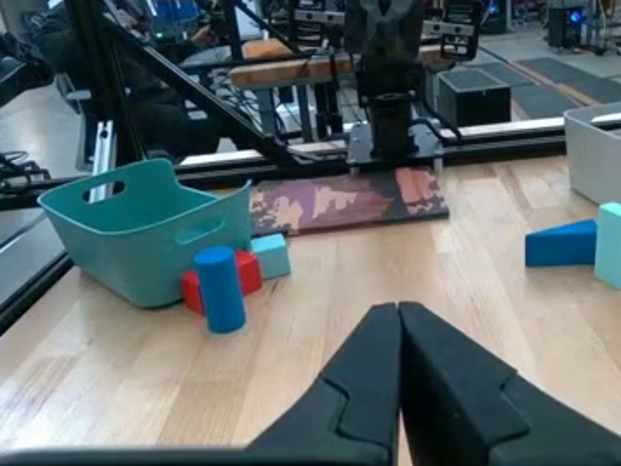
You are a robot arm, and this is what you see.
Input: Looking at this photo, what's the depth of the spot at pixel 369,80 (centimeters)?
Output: 69.4
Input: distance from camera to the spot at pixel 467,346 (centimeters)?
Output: 8.0
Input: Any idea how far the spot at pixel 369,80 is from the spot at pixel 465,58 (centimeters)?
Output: 15.7
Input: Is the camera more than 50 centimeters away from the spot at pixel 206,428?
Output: No.
